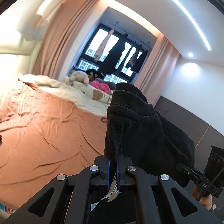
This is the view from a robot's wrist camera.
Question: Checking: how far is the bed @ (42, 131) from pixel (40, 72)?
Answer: About 1.213 meters.

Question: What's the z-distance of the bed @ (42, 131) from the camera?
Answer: About 0.597 meters.

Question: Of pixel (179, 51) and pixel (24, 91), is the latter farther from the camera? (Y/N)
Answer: N.

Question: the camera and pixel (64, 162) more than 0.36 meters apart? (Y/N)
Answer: Y.

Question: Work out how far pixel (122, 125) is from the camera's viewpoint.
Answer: About 0.111 meters.

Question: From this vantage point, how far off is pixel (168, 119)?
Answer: About 1.862 meters.

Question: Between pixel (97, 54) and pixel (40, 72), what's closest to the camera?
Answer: Pixel (40, 72).

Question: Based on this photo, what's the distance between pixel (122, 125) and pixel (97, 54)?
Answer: About 2.035 meters.

